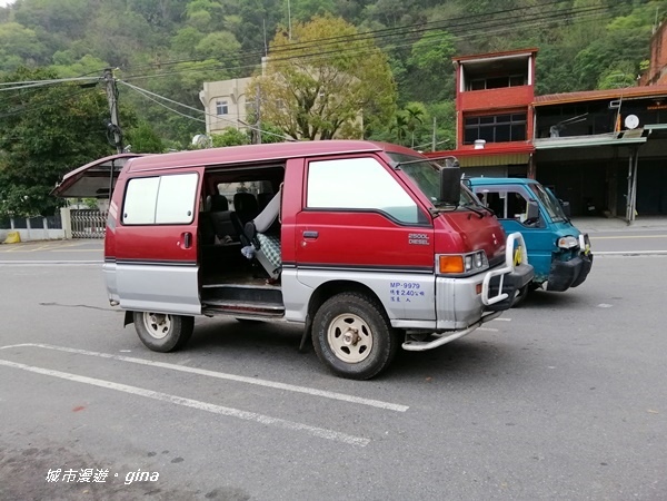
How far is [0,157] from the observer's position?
90.0 feet

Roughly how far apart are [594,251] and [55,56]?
5958cm

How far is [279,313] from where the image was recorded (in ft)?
17.1

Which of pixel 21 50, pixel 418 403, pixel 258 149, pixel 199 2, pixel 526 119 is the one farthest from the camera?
pixel 199 2

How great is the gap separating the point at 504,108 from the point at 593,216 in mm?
7421

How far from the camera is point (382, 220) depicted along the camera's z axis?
4.43 meters

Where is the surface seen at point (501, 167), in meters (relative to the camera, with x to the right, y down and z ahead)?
(8.65, -4.25, 25.94)

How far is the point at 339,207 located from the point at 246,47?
61.4 m

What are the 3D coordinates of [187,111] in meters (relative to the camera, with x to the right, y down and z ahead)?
(-17.04, -16.13, 58.88)

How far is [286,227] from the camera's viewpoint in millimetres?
4879

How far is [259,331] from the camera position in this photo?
6863 millimetres

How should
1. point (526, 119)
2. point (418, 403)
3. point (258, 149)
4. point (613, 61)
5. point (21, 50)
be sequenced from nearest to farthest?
point (418, 403), point (258, 149), point (526, 119), point (613, 61), point (21, 50)

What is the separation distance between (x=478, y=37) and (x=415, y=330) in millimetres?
54659

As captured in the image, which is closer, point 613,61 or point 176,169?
point 176,169

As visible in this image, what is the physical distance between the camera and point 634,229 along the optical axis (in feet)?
63.2

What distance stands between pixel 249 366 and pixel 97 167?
333 centimetres

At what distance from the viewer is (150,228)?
224 inches

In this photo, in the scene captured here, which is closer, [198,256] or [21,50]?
[198,256]

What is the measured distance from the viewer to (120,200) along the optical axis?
600cm

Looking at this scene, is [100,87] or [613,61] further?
[613,61]

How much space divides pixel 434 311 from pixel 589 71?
47150mm

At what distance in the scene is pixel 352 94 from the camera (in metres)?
31.5

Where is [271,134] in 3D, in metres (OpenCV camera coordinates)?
(-3.54, -6.67, 29.00)
